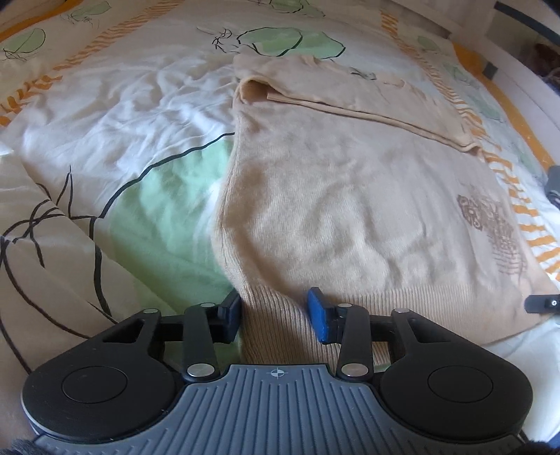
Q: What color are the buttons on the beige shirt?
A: No buttons are visible on it.
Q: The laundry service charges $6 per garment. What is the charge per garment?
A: $6
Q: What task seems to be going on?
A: Folding a garment
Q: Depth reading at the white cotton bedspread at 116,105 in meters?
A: 0.224 meters
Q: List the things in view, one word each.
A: Garment, bedding, gripper
